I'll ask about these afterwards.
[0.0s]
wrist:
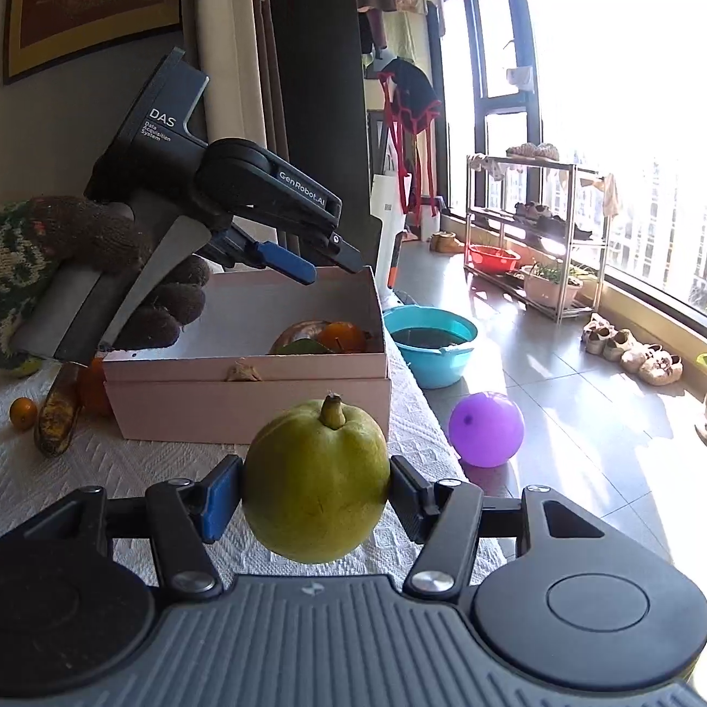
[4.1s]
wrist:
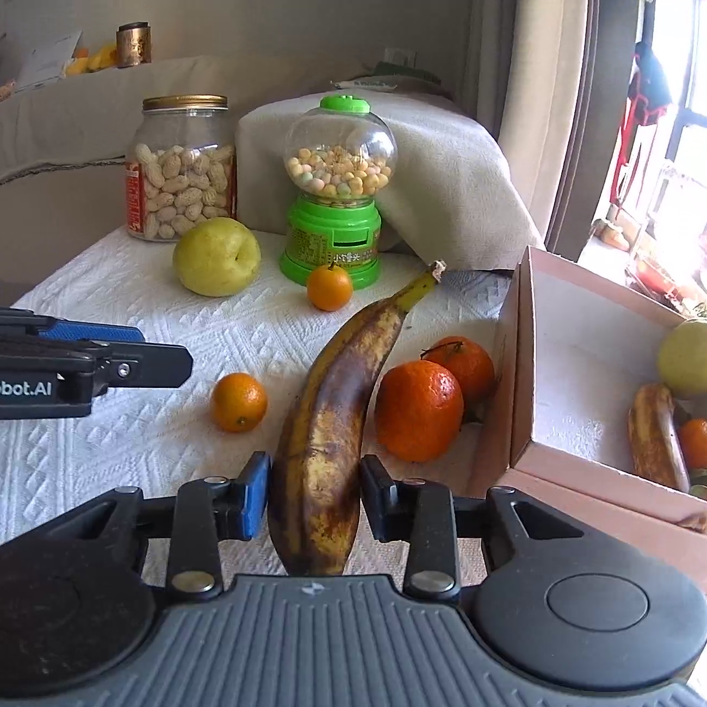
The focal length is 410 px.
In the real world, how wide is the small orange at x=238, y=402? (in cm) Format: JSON {"estimate_cm": 2.9}
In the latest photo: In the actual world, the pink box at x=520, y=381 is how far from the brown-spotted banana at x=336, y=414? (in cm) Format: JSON {"estimate_cm": 8.8}
